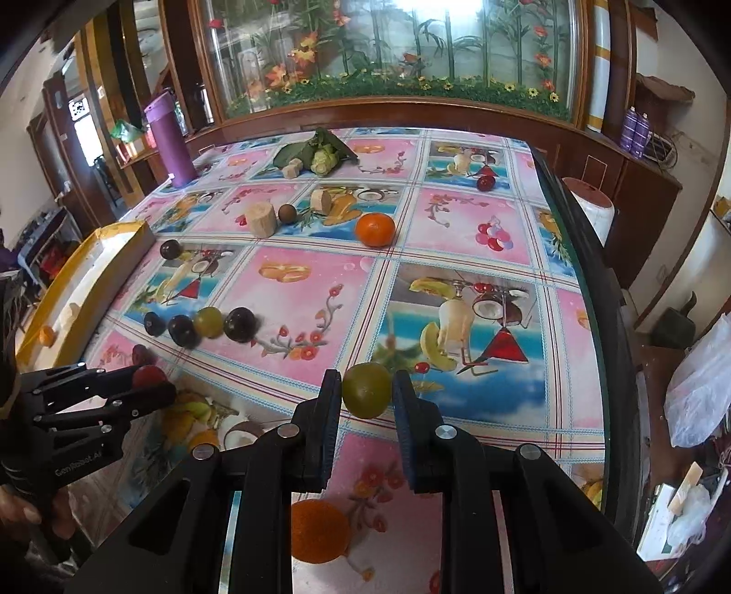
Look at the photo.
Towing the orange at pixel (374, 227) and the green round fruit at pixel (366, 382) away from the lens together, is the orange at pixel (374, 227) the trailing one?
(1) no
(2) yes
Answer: 1
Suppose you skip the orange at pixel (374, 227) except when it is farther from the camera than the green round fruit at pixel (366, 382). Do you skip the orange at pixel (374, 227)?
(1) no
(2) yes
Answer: 1
